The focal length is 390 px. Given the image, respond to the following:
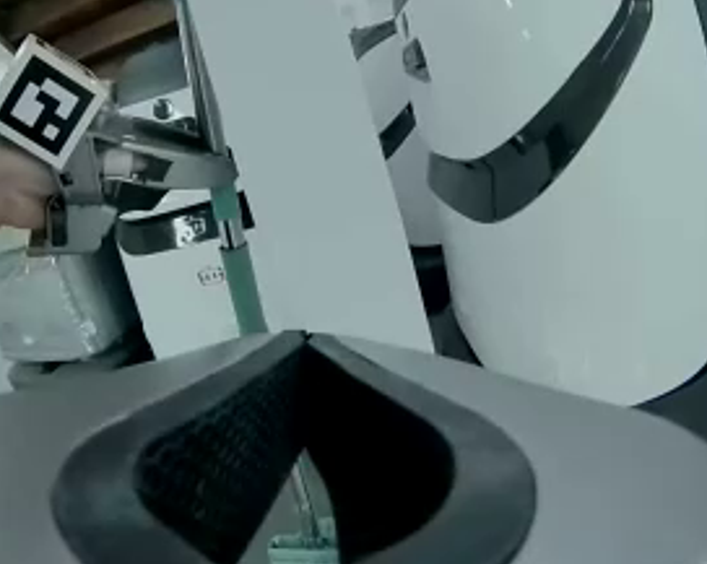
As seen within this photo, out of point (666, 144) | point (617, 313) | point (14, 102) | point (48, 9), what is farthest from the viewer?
point (48, 9)

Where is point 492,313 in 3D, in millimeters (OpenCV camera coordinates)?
(239, 60, 696)

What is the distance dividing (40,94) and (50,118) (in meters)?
0.017

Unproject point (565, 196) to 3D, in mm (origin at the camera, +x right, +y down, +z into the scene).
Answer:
(285, -99, 495)

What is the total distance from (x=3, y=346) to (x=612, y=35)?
1.977 meters

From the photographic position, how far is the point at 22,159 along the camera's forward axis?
20.4cm

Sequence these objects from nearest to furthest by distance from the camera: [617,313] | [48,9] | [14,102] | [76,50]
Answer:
[14,102], [617,313], [48,9], [76,50]

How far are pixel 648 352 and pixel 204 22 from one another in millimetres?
700

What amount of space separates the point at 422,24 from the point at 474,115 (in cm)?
17.4

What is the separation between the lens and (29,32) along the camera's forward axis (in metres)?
1.204

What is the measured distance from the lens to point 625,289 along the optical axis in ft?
1.721

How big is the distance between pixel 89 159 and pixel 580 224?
1.847ft

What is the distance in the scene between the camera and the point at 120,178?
0.257 meters

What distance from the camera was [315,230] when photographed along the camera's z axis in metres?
0.253

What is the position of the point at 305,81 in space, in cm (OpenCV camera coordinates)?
(-2.8, -11.9, 21.4)

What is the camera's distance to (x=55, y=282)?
1143 millimetres

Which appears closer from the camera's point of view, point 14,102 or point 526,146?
point 14,102

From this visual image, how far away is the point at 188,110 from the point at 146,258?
405 mm

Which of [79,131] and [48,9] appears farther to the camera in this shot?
[48,9]

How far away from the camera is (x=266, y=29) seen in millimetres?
198

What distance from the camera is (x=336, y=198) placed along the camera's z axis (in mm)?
245

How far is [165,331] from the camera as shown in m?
1.048

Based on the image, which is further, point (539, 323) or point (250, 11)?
point (539, 323)
